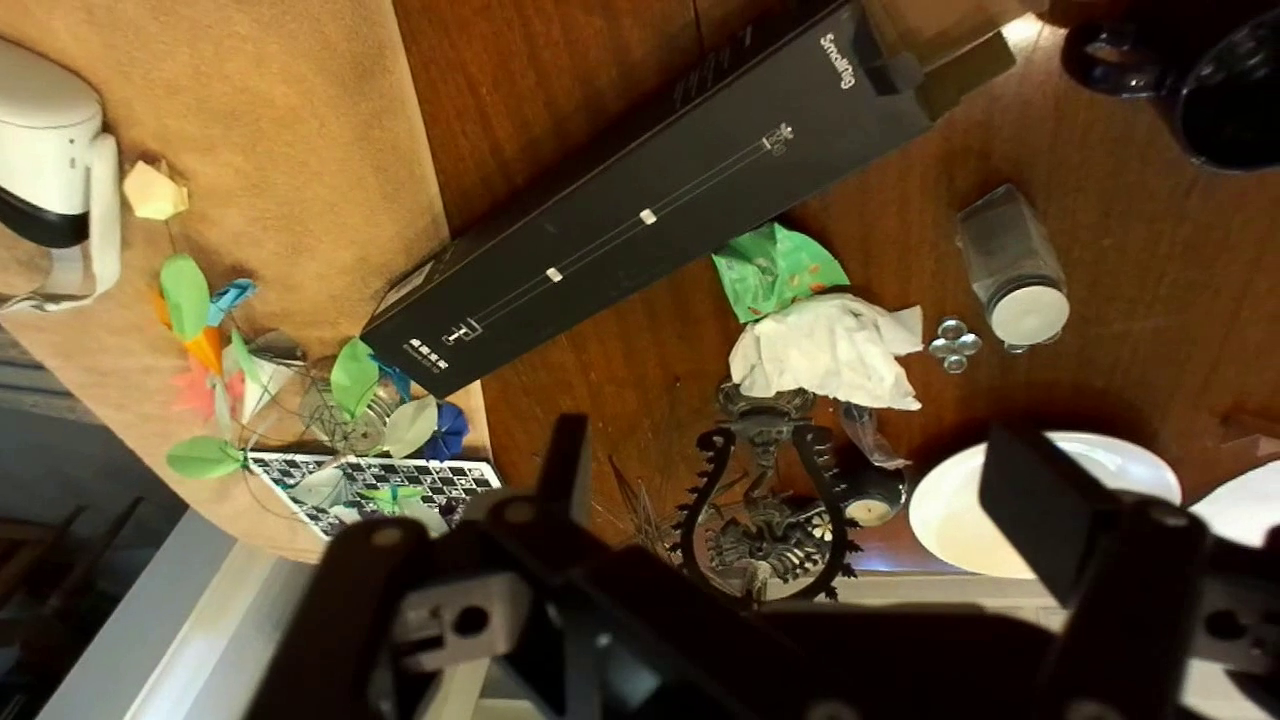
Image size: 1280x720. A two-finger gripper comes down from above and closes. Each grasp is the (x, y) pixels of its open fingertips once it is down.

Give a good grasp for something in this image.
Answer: [[961, 305], [1079, 263]]

